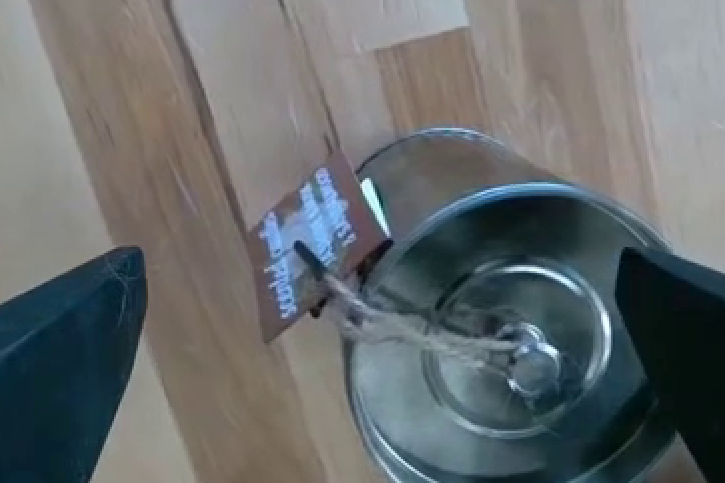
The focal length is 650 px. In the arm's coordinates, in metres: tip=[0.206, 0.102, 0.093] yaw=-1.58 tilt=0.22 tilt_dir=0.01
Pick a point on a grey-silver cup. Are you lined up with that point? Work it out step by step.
Grey-silver cup: at (528, 446)
Where the gripper would land: (388, 243)
Error right in the picture ≈ 0.030 m
Error up in the picture ≈ -0.045 m
Picture right, in the arm's axes = (cos(yaw), sin(yaw)) = (cos(-1.58), sin(-1.58)) = (-0.009, -1.000)
Picture up, in the arm's axes = (-sin(yaw), cos(yaw)) = (1.000, -0.009)
Move = error right × picture right + error up × picture up = 0.030 × (-0.009, -1.000) + (-0.045) × (1.000, -0.009) = (-0.045, -0.030) m
New position = tip + move = (0.206, 0.102) + (-0.045, -0.030) = (0.161, 0.072) m
Length of the move = √((-0.045)² + (-0.030)²) = 0.054 m
Lined up (within 0.02 m)? 0.054 ≥ 0.02, so no
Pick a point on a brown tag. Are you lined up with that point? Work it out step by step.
Brown tag: at (324, 218)
Where the gripper would land: (388, 243)
Error right in the picture ≈ -0.013 m
Error up in the picture ≈ 0.000 m
Picture right, in the arm's axes = (cos(yaw), sin(yaw)) = (cos(-1.58), sin(-1.58)) = (-0.009, -1.000)
Picture up, in the arm's axes = (-sin(yaw), cos(yaw)) = (1.000, -0.009)
Move = error right × picture right + error up × picture up = -0.013 × (-0.009, -1.000) + 0.000 × (1.000, -0.009) = (0.000, 0.013) m
New position = tip + move = (0.206, 0.102) + (0.000, 0.013) = (0.206, 0.115) m
Length of the move = √(0.000² + 0.013²) = 0.013 m
Lined up (within 0.02 m)? 0.013 < 0.02, so yes
